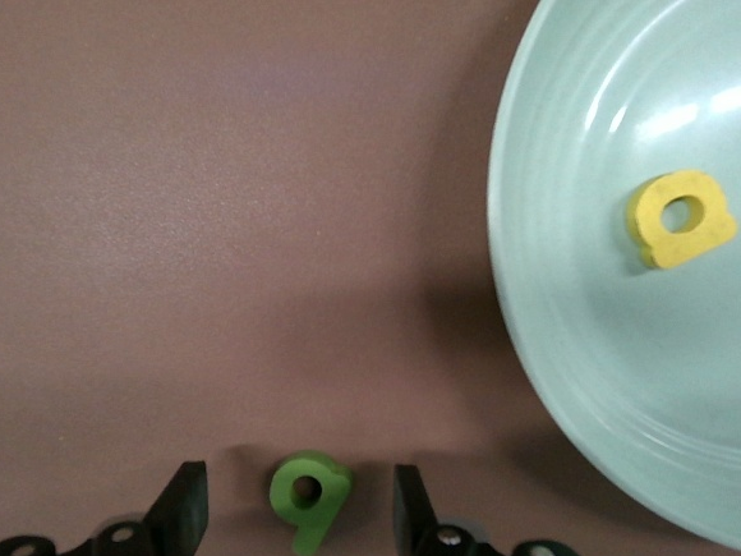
lateral gap from the jaws to the green plate at x=622, y=92 (mm): right: 95
Image up/down needed from the tool axis for the green plate at x=622, y=92: up
